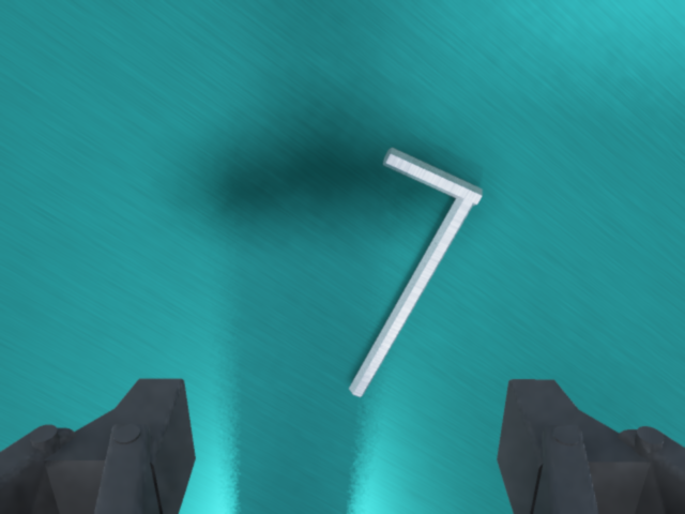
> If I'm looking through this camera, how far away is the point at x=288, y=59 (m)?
Somewhere near 0.172 m.
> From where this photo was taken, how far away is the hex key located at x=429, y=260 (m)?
Estimated at 0.194 m.
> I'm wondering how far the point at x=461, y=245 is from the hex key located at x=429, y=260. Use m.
My estimate is 0.013 m.
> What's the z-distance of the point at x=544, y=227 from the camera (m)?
I'd say 0.196 m.
